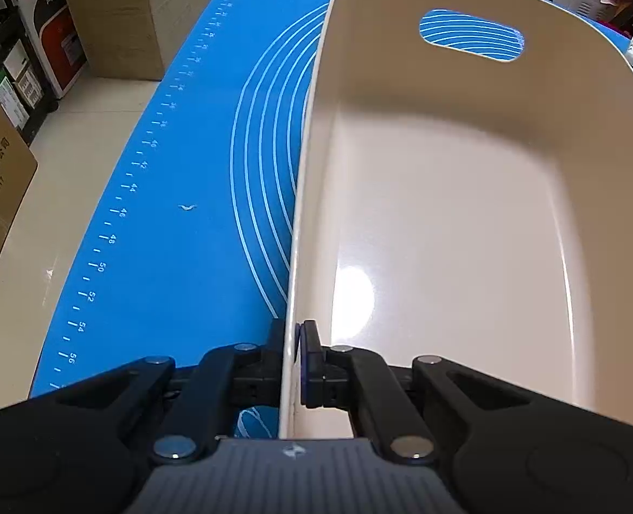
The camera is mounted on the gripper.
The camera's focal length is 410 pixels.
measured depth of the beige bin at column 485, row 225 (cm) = 25.4
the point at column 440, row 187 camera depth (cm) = 26.5
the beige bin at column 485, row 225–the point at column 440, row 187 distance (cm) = 4.1
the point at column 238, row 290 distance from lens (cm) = 22.2
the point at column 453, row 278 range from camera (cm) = 23.6
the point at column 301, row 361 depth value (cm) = 10.9
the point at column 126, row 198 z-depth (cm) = 24.0
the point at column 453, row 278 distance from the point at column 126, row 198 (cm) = 21.2
